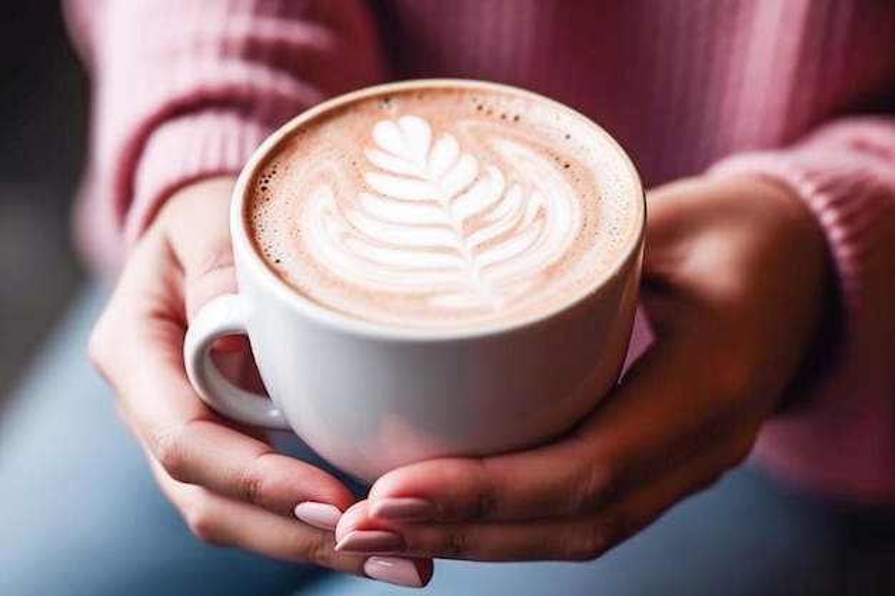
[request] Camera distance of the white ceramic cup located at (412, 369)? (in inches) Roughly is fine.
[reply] ~17 inches
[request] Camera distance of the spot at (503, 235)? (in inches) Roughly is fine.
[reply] ~19 inches
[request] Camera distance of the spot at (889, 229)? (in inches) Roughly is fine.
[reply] ~23 inches
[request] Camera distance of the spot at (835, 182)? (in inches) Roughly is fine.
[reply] ~23 inches
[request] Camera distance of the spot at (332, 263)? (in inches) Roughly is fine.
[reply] ~18 inches
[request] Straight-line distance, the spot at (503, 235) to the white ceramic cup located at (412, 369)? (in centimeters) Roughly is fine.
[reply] ~6 centimeters
